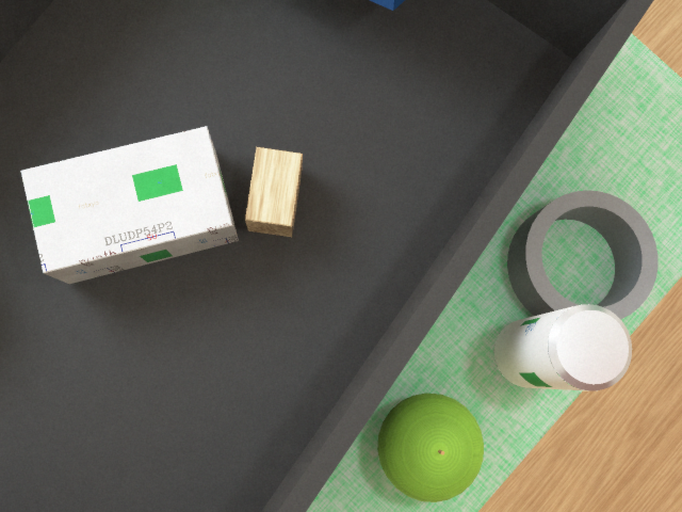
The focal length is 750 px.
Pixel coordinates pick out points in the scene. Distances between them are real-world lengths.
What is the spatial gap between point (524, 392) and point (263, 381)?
203 mm

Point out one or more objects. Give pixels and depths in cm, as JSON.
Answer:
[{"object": "can", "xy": [565, 350], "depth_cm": 45.9}, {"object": "box", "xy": [129, 206], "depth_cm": 52.4}, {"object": "block", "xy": [274, 192], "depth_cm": 55.2}]

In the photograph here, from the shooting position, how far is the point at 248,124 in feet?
1.982

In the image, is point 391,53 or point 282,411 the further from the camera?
point 391,53

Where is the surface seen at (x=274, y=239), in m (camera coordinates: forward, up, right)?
(0.591, 0.013, -0.052)

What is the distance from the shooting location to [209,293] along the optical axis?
0.581 meters

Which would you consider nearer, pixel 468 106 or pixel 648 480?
pixel 468 106

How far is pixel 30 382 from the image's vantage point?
562mm

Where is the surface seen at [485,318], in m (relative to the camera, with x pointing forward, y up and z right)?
(0.595, -0.049, 0.114)

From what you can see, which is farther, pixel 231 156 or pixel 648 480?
pixel 648 480

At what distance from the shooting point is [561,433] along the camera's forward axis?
1457 mm

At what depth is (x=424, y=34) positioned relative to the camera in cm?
62.6

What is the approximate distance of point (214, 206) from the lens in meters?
0.528

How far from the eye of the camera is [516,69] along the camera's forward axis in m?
0.626

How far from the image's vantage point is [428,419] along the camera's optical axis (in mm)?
516

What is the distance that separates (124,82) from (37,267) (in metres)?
0.160

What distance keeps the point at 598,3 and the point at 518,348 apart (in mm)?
259

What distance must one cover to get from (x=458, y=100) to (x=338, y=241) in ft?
0.506
